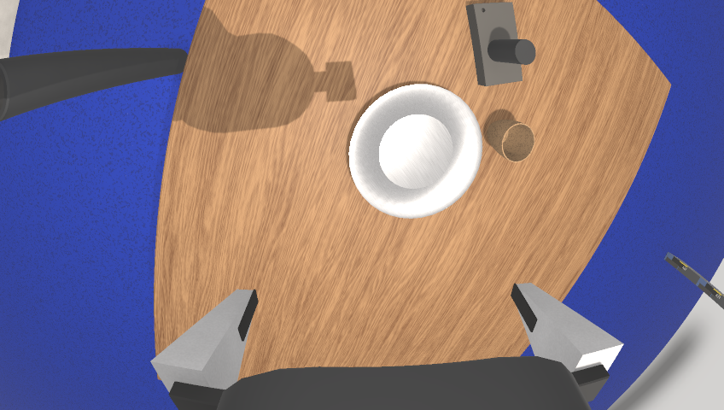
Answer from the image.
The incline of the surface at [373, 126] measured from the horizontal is 12 deg.
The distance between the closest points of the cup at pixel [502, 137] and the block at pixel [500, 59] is 4.3 cm.
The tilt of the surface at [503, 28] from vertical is 90 deg.
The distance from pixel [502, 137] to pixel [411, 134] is 10.5 cm.
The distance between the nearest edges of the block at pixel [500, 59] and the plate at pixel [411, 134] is 3.0 cm.
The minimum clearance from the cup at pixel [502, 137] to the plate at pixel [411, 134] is 1.0 cm.
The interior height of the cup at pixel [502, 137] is 4.8 cm.
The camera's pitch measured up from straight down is 26 deg.
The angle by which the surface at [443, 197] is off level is 11 deg.
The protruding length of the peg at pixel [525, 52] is 5.7 cm.
